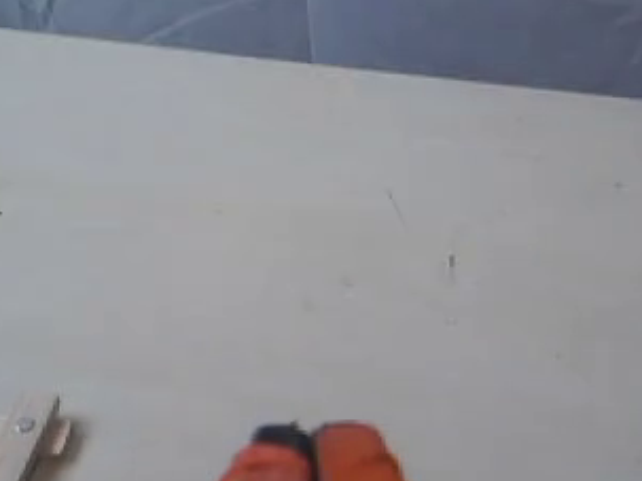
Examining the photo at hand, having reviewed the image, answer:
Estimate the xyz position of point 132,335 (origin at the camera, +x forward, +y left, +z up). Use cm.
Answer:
(52.5, 9.5, -4.8)

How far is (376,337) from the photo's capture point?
51.6cm

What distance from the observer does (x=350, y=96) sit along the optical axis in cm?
67.4

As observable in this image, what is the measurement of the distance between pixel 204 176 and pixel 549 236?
0.666 ft

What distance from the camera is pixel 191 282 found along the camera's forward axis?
1.808 ft

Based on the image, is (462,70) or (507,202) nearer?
(507,202)

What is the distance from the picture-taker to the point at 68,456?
47.2 centimetres

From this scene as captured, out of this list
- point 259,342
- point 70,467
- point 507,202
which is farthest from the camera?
point 507,202

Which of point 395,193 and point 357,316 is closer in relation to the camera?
point 357,316

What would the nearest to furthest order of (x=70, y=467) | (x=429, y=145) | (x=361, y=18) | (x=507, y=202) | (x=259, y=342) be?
(x=70, y=467) < (x=259, y=342) < (x=507, y=202) < (x=429, y=145) < (x=361, y=18)

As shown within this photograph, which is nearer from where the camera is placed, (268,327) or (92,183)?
(268,327)

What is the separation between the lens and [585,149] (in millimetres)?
620

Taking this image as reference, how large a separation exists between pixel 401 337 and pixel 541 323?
0.070 meters

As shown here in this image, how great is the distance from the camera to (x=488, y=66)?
792 mm

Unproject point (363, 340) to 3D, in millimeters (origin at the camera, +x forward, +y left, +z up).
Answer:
(515, -21, -49)

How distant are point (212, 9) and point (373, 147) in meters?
0.273

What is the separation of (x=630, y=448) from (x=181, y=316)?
22.5cm

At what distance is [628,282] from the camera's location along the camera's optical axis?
53.7 centimetres

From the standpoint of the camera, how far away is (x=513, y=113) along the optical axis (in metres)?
0.650

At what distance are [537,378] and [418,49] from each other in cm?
37.6

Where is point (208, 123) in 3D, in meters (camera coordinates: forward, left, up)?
(0.657, 0.071, 0.074)

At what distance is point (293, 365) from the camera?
50.5 cm

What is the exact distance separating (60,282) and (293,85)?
0.710 feet
